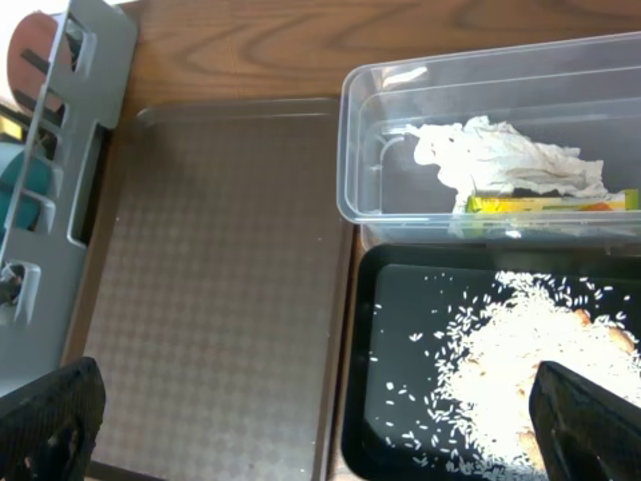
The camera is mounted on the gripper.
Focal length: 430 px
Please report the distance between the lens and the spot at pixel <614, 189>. Roughly 14.5 inches.
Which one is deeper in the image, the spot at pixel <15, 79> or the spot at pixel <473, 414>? The spot at pixel <15, 79>.
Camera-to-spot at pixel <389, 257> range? Roughly 15.7 inches.
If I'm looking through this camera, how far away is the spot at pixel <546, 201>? Roughly 14.0 inches.
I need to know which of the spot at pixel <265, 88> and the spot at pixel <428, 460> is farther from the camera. The spot at pixel <265, 88>.
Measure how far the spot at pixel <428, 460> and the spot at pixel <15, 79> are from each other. Roughly 21.8 inches.
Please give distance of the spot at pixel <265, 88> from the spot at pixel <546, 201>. Roughly 12.4 inches.
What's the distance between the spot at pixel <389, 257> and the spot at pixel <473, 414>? Roughly 5.8 inches.
